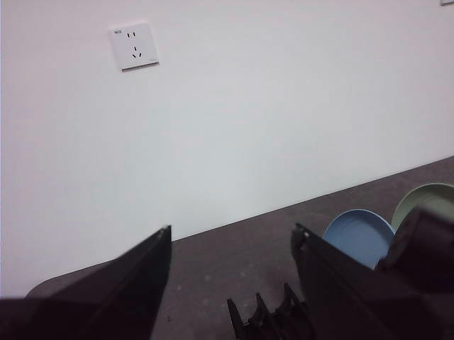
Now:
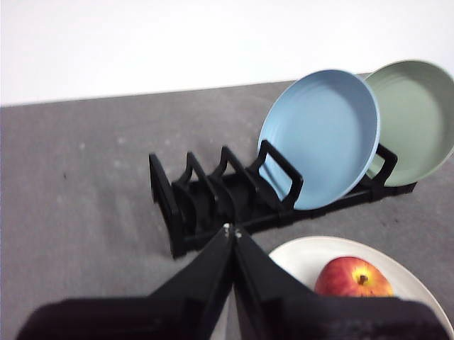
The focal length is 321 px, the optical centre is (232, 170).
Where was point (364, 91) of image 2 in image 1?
[389, 230]
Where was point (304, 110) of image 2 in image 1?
[348, 240]
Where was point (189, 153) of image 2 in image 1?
[257, 293]
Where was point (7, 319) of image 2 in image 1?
out of view
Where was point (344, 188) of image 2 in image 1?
hidden
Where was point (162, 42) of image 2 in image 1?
[229, 187]
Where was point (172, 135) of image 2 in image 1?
[246, 266]
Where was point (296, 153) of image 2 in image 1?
hidden
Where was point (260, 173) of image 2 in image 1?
hidden
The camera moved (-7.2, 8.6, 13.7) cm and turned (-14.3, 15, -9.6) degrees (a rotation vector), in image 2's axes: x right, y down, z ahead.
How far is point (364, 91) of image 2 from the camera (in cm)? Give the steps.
In image 1: (389, 230)
Lens distortion: small
With the camera's turn undone = (389, 230) rotated by (14.3, -15, 9.6) degrees = (288, 164)
Shift in x = 288 − 364 = -76 px
Pixels from centre = 288 − 232 = 56 px
Depth = (focal length × move right − pixels from centre × move ahead) / shift = (321 × (-7.2) − 56 × 13.7) / (-76) = (-2311.2 − 767.2) / (-76) = -3078.4 / (-76) = 40.5 cm
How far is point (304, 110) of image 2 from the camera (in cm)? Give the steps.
In image 1: (348, 240)
Lens distortion: small
With the camera's turn undone = (348, 240) rotated by (14.3, -15, 9.6) degrees = (252, 167)
Shift in y = 167 − 110 = 57 px
Pixels from centre = 167 − 170 = -3 px
Depth = (focal length × move down − pixels from centre × move ahead) / shift = (321 × 8.6 − (-3) × 13.7) / 57 = (2760.6 − (-41.1)) / 57 = 2801.7 / 57 = 49.2 cm
